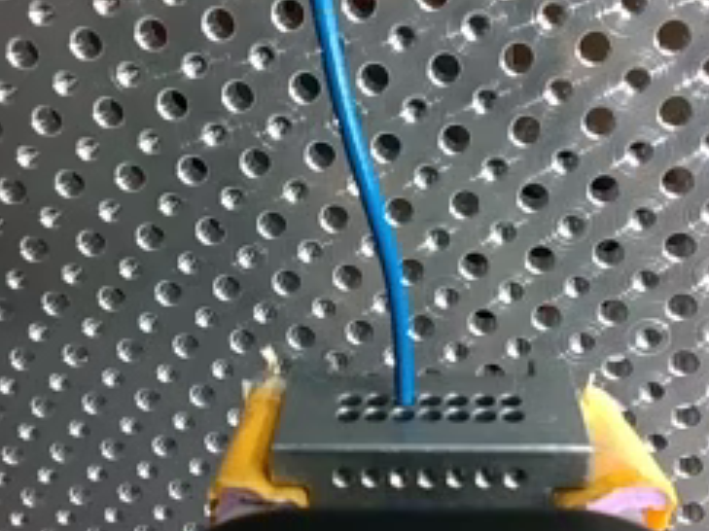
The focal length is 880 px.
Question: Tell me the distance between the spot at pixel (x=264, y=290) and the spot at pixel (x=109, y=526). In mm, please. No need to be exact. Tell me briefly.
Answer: About 127 mm apart.

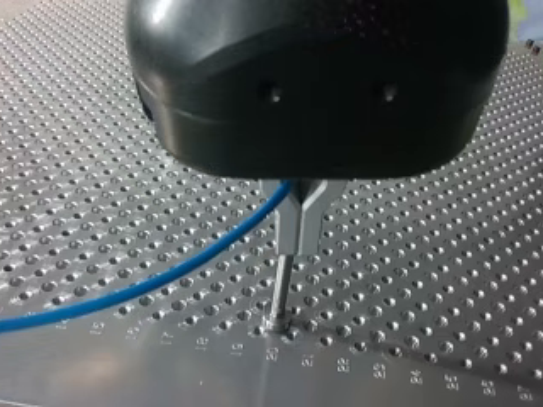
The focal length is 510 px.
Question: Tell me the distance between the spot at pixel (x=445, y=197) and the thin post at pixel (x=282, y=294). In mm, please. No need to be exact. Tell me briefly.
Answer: About 207 mm apart.

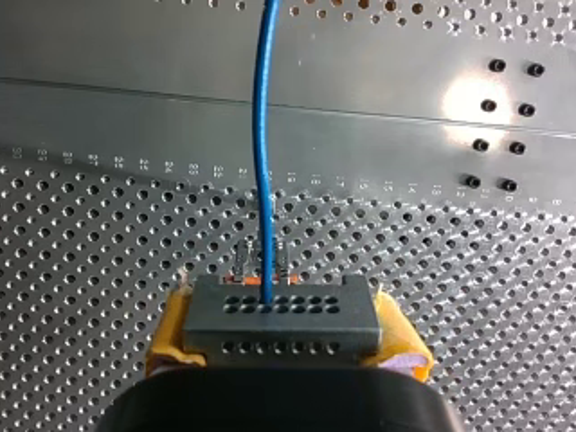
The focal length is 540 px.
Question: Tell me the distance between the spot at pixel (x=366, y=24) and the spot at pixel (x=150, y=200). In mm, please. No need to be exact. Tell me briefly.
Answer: About 217 mm apart.

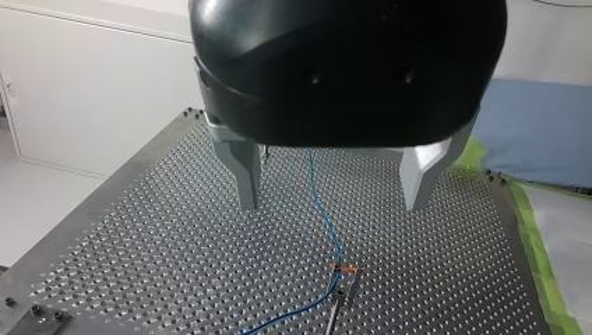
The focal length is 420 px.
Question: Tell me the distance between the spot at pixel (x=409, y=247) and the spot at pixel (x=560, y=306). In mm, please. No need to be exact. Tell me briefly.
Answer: About 251 mm apart.

